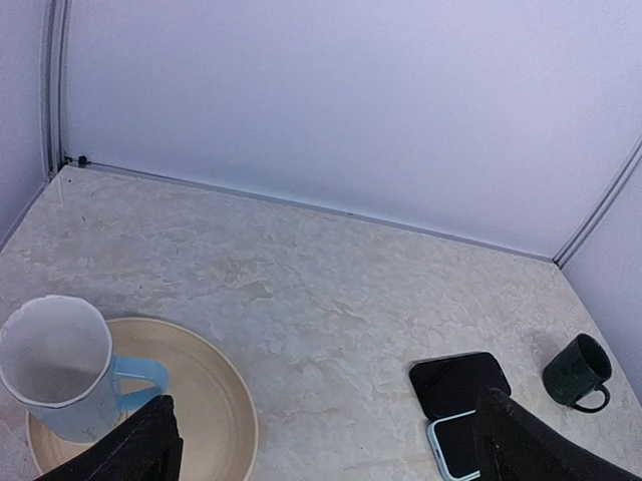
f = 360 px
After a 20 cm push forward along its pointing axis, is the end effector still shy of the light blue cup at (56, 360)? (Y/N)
N

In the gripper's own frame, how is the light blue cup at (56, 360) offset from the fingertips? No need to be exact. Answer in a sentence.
The gripper should go 18 cm left, 7 cm down and 7 cm forward.

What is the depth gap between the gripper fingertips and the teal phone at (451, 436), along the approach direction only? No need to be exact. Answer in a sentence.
Projected onto the approach axis, the distance from the fingertips to the teal phone at (451, 436) comes to 14 cm.

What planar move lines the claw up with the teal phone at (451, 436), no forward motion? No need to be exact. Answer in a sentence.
Pointing the fingers straight at the teal phone at (451, 436) calls for a shift of 14 cm right and 25 cm down.

